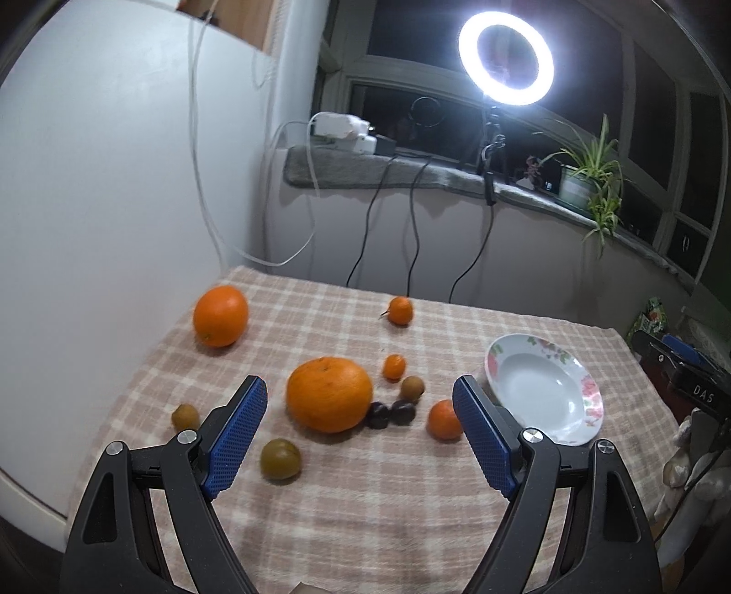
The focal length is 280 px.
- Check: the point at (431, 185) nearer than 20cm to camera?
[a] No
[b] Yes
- [a]
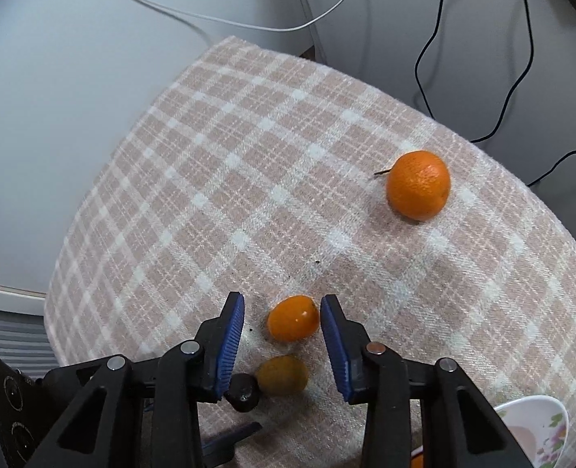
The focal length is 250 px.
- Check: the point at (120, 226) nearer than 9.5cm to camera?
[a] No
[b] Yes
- [a]
